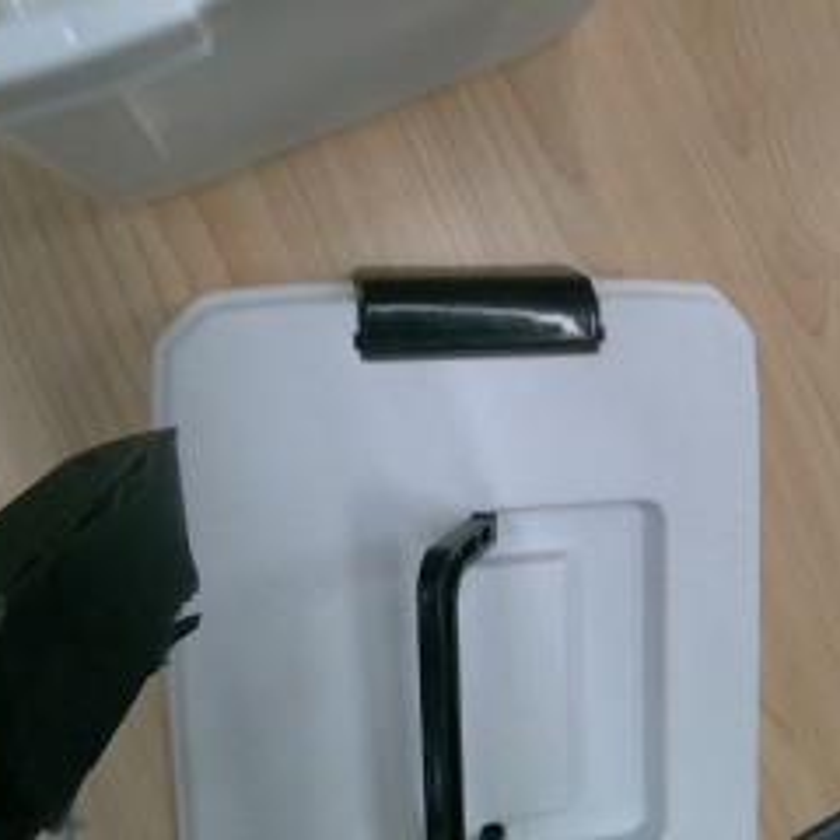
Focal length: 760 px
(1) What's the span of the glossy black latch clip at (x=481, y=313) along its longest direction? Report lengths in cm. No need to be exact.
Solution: Estimated 7 cm.
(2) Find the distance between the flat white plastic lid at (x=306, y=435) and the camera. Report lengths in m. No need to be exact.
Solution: The flat white plastic lid at (x=306, y=435) sits about 0.22 m away.
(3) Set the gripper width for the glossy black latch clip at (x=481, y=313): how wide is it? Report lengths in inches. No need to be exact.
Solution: roughly 1 in
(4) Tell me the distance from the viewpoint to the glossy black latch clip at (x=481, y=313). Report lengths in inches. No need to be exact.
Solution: Maybe 8 in.
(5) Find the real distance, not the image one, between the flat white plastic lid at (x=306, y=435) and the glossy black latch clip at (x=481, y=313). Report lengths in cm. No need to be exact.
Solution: ~6 cm
